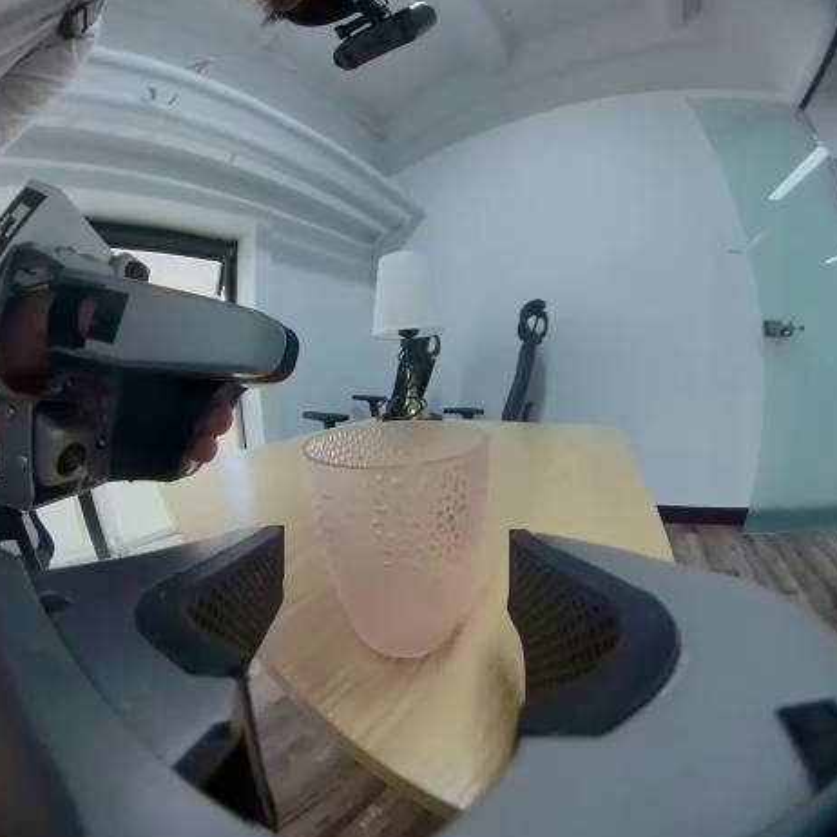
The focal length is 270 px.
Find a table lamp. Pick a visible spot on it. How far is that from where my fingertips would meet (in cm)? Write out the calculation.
Where the fingertips would meet: pixel (369, 528), depth ≈ 10.7 cm
Table lamp: pixel (406, 314), depth ≈ 51.5 cm
Forward = object depth - fingertip depth = 51.5 - 10.7 = 40.8 cm
Right of the fingertips ≈ 4.7 cm
Down from the fingertips ≈ -21.9 cm
Total distance = sqrt(forward^2 + right^2 + down^2) = sqrt(40.8^2 + 4.7^2 + (-21.9)^2) = 46.5 cm
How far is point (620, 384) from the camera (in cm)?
111.4
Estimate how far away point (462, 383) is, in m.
1.66
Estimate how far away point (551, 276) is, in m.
1.26
